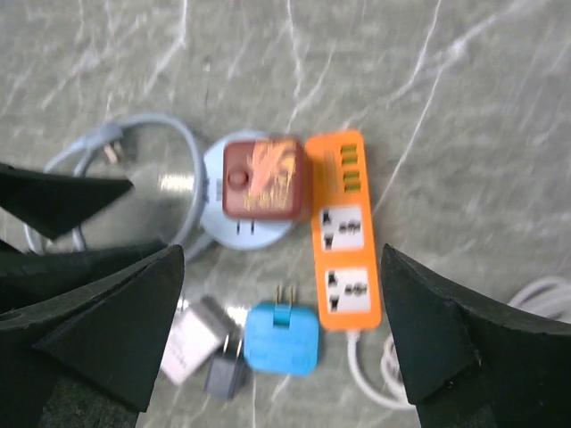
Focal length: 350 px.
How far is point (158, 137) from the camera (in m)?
0.353
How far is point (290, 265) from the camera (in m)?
0.319
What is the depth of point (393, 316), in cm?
13.0
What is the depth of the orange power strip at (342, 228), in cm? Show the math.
Real span ~ 15.5 cm
Opposite edges: (334, 134), (351, 329)
Apparent span = sqrt((351 - 334)**2 + (329 - 134)**2) = 196 px
Depth = focal length * real span / apparent span = 350 * 15.5 / 196 = 27.7 cm
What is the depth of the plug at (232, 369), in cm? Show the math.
Real span ~ 3.2 cm
Opposite edges: (211, 364), (246, 373)
Apparent span = sqrt((246 - 211)**2 + (373 - 364)**2) = 36 px
Depth = focal length * real span / apparent span = 350 * 3.2 / 36 = 31.1 cm
